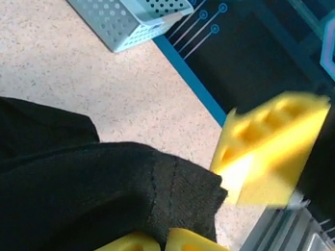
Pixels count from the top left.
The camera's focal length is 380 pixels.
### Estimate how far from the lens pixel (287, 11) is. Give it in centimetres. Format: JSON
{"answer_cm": 65.6}

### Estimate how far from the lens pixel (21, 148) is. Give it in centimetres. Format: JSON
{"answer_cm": 39.4}

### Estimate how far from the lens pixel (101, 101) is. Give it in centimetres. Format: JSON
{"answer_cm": 55.0}

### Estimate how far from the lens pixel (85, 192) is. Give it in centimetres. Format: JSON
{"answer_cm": 8.9}

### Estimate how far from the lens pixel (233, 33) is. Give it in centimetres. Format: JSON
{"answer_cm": 72.0}

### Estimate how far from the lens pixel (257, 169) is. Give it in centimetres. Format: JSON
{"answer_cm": 15.7}

